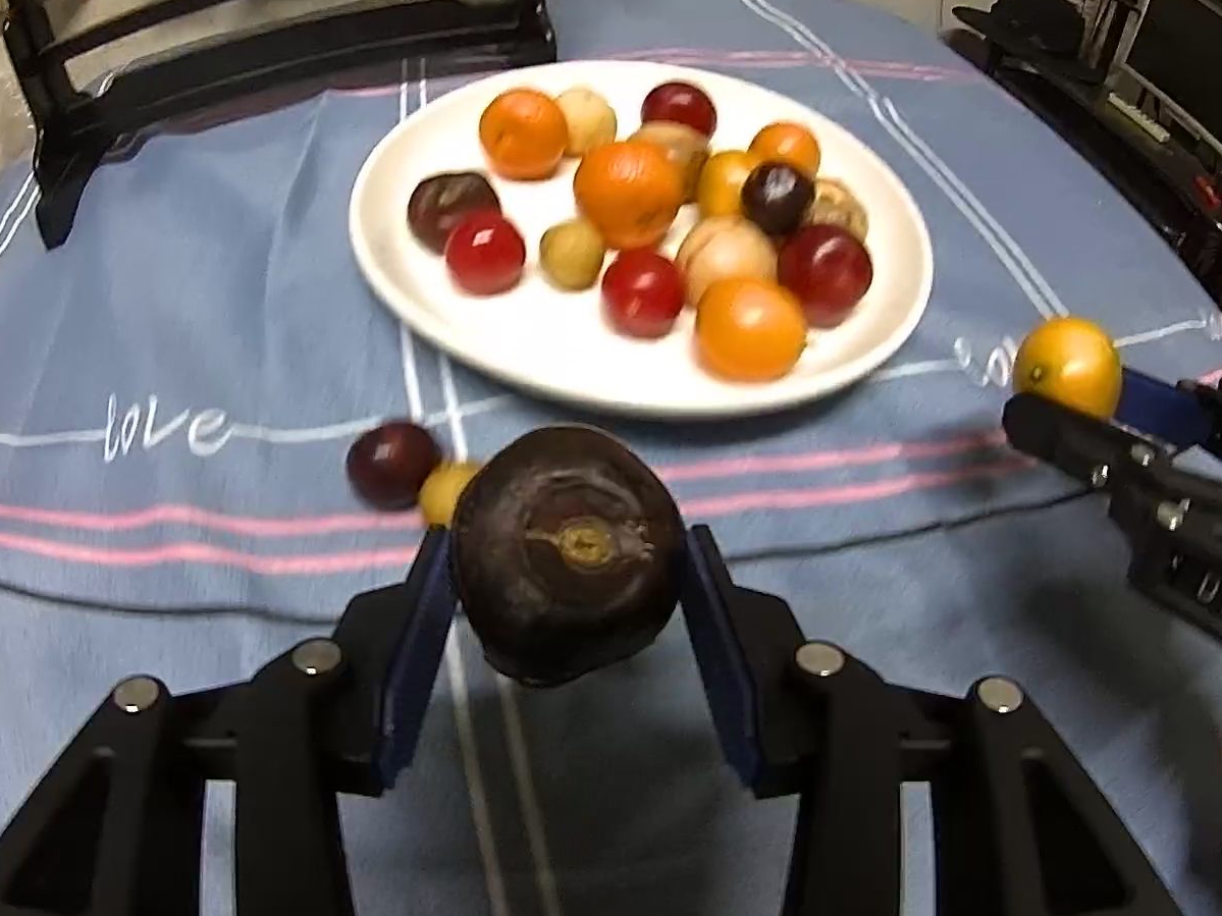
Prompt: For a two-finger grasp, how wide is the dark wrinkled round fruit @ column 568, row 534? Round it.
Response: Roughly 4cm

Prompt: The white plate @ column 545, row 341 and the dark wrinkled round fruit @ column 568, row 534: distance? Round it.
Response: Roughly 13cm

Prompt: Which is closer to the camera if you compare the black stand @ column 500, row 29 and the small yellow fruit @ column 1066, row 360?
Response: The small yellow fruit

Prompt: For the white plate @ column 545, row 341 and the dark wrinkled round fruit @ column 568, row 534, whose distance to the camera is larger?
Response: The white plate

